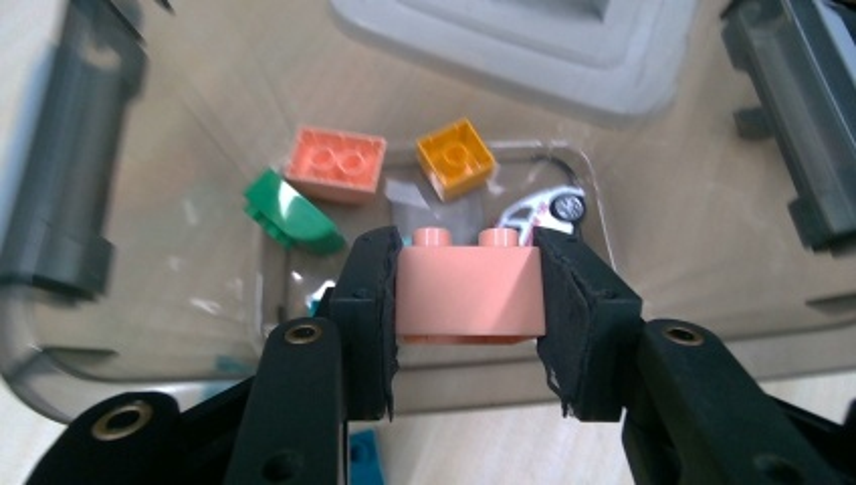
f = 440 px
<question>camera frame is x right, y down, z forward. where is the small white toy car, in cm?</question>
<answer>(5.7, -1.7, 21.0)</answer>
